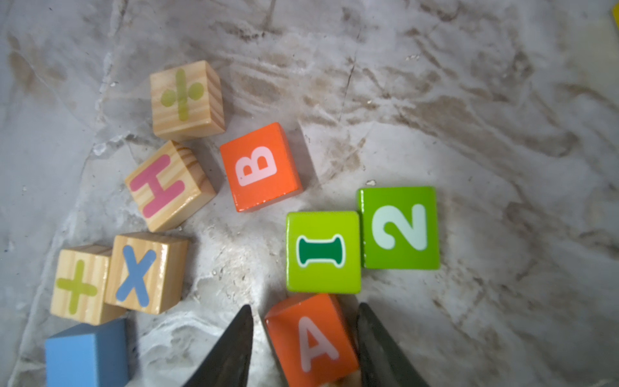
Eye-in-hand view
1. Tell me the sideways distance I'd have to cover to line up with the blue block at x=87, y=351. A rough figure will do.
Left by 10 centimetres.
